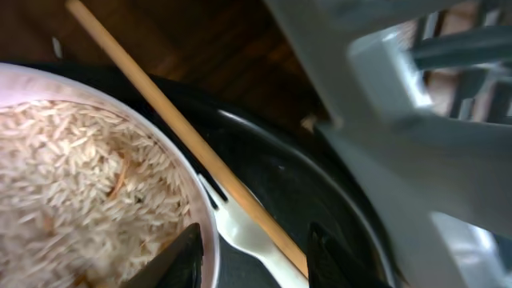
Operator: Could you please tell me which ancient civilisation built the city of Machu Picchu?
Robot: Machu Picchu was built by the Inca civilisation.
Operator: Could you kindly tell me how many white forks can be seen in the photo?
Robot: There is one white fork.
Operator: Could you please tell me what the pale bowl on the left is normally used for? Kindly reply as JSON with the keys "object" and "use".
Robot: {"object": "bowl", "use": "holding food"}
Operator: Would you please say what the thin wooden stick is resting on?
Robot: The round black dish
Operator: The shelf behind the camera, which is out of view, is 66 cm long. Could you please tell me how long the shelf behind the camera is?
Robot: 66 cm
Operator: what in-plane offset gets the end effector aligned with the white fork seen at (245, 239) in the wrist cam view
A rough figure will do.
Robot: 0.01m to the left, then 0.04m down
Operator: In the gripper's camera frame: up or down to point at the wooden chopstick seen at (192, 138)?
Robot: Up
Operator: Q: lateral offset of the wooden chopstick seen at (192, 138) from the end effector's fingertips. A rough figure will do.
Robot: 0.03m to the left
